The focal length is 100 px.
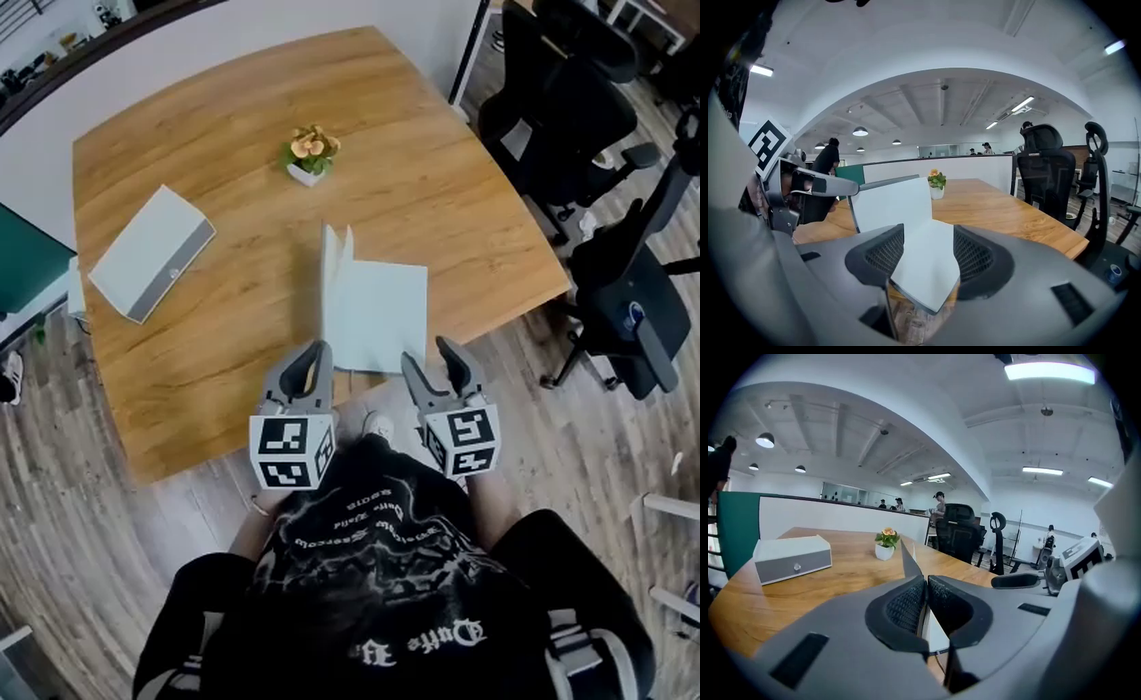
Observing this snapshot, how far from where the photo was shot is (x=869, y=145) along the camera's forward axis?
5825 mm

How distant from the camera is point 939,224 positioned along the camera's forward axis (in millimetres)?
292

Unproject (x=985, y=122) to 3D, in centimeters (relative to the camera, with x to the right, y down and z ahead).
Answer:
(341.0, -306.4, 504.7)

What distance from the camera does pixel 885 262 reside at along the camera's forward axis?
0.071 meters

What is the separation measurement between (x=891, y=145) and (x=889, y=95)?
3.138 metres

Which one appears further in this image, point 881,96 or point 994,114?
point 994,114

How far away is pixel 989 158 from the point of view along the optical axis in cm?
98.9

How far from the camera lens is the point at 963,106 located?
400.3cm

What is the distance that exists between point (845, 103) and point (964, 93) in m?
3.821

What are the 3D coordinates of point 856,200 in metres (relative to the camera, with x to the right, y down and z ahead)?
(-0.113, 0.041, 0.143)

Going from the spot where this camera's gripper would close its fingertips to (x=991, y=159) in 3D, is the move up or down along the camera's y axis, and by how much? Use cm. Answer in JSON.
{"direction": "up", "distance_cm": 21.5}

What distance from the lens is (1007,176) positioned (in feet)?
3.212

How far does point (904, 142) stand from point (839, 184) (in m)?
6.025

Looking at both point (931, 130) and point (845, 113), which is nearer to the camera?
point (845, 113)

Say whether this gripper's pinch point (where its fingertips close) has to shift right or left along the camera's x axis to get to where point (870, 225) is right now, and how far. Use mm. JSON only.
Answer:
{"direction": "left", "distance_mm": 96}

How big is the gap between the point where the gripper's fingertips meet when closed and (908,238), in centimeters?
17.5

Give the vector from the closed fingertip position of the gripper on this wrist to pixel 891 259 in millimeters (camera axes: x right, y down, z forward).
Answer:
(-27, 31, -26)

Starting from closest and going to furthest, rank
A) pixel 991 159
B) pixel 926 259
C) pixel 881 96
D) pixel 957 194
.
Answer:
pixel 926 259
pixel 957 194
pixel 991 159
pixel 881 96

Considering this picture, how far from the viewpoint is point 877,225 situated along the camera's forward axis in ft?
0.569

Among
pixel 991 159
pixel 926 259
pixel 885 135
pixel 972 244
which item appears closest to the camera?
pixel 972 244

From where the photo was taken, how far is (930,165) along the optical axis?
109.3 centimetres

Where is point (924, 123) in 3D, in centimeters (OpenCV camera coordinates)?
(-10.8, -292.3, 550.3)

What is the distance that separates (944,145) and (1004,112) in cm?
345.0

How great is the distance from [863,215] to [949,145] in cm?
583.1

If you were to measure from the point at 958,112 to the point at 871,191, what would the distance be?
18.771ft

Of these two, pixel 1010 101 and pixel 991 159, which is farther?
pixel 1010 101

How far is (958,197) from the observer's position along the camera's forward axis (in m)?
0.524
